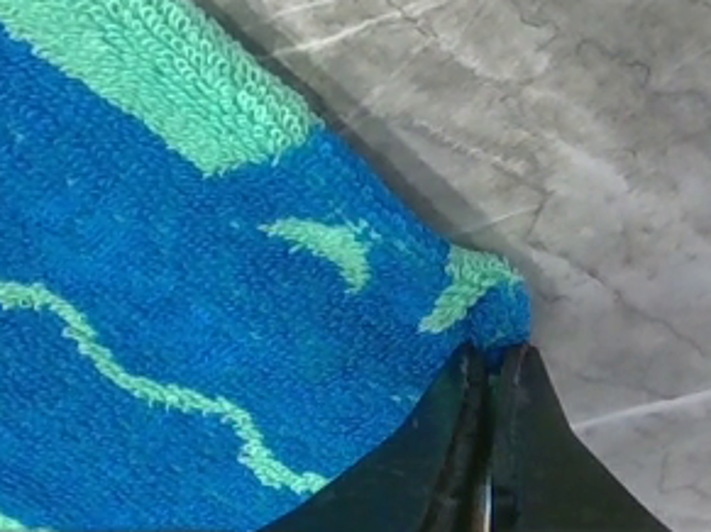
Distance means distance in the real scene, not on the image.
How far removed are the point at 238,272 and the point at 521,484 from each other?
6.4 centimetres

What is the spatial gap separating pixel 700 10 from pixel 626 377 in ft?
0.20

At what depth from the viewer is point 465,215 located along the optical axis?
0.443 ft

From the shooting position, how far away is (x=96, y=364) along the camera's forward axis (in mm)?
155

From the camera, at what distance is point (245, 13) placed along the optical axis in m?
0.12

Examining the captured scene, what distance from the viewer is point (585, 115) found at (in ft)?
0.41

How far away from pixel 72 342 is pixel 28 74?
0.141ft

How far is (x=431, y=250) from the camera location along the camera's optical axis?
0.447 ft

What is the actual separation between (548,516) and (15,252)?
0.09 metres

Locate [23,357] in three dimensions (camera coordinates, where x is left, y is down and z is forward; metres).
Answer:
(0.049, 0.014, 0.156)

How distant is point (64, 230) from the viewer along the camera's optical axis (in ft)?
0.46

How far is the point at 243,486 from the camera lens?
0.17 meters

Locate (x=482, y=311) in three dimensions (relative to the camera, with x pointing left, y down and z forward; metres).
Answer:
(-0.019, 0.007, 0.140)

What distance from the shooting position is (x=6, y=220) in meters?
0.14

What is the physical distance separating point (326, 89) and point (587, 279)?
0.153 feet

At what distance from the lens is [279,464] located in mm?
162

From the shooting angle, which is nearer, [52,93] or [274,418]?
[52,93]

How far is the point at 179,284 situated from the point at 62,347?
2.3cm

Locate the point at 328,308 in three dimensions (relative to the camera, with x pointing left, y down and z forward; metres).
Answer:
(0.003, 0.006, 0.143)
